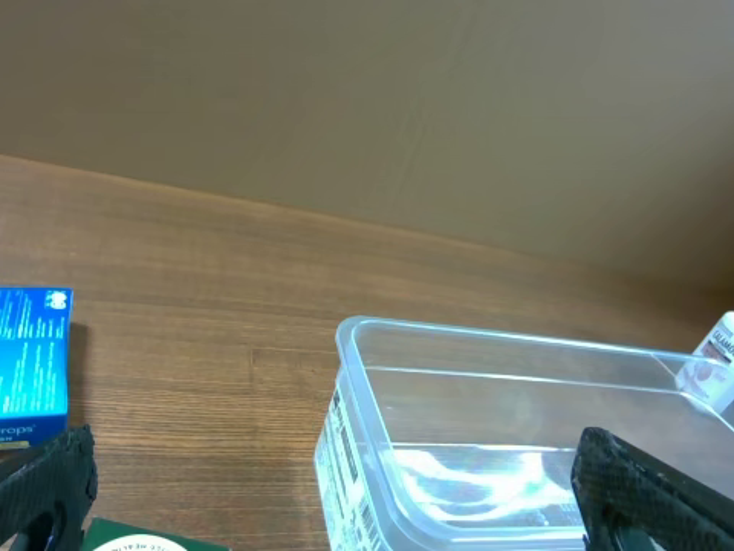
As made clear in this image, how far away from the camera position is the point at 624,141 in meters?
0.687

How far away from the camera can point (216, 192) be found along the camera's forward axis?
601 millimetres

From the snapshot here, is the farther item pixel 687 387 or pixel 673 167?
pixel 673 167

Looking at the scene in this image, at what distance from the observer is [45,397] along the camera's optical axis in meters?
0.248

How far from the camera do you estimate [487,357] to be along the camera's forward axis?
12.54 inches

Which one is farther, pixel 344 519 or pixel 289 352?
pixel 289 352

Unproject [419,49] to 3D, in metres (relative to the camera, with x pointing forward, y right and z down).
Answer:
(0.559, 0.058, -0.253)

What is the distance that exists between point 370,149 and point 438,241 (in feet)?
0.538

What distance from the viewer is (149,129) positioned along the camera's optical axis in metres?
0.541

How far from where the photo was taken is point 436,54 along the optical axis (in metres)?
0.567

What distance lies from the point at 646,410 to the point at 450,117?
388 mm

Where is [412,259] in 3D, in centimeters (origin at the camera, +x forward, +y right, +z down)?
(61.4, 5.4, -2.0)

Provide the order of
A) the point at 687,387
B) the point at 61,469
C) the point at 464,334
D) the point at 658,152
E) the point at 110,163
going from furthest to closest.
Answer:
the point at 658,152, the point at 110,163, the point at 687,387, the point at 464,334, the point at 61,469

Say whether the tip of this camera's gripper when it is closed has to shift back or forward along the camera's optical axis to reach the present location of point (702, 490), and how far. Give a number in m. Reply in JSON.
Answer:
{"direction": "back", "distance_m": 0.025}

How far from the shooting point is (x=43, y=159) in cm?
53.2

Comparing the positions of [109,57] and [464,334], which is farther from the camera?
[109,57]

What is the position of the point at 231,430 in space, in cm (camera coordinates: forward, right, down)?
(30.8, -8.6, 9.8)

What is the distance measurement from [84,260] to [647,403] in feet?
1.525

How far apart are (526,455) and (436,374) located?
12.5cm

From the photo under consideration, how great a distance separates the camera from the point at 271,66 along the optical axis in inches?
21.05

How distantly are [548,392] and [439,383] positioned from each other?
0.087 meters

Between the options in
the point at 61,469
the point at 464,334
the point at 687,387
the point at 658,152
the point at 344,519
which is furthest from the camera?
the point at 658,152

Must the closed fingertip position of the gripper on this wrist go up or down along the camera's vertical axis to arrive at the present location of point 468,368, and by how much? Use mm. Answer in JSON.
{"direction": "down", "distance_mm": 25}

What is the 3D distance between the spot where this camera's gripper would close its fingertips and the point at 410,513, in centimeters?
10.2

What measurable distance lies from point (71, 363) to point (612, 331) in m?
0.578

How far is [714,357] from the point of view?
51.1 cm

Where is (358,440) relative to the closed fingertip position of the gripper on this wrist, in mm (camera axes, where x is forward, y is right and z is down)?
(120, 3, 37)
